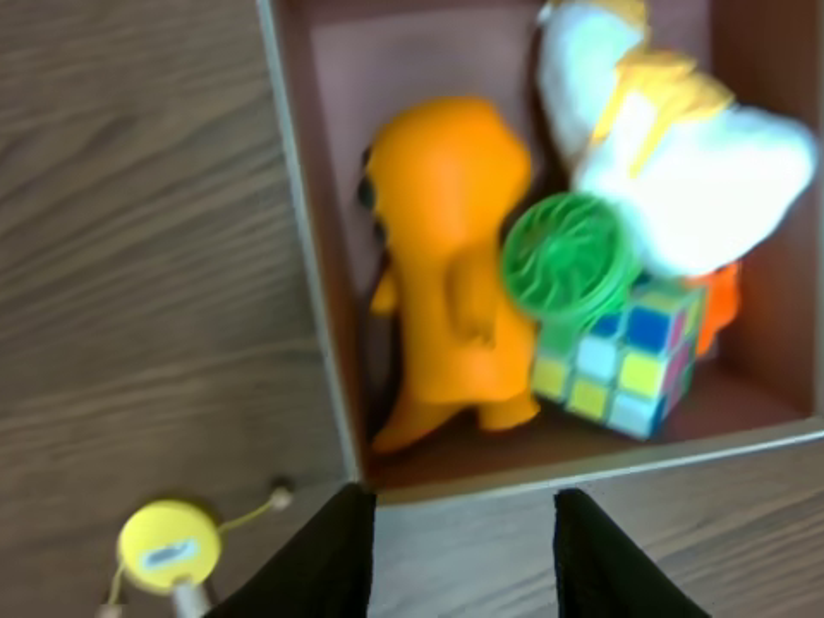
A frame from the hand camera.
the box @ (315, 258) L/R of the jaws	left
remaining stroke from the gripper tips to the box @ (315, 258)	4 in
